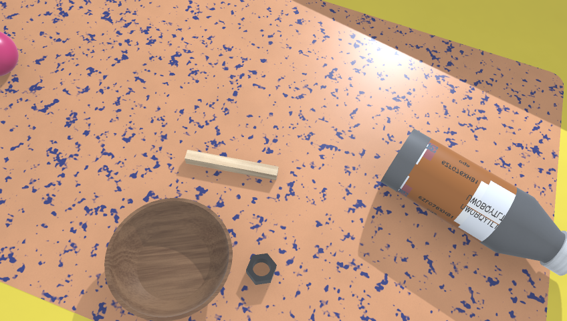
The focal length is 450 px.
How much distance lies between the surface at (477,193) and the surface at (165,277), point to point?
0.229m
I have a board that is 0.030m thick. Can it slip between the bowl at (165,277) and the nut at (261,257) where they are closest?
no
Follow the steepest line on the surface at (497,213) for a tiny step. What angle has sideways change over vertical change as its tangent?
58°
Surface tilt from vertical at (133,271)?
45°
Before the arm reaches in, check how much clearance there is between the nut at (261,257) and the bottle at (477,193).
0.104m
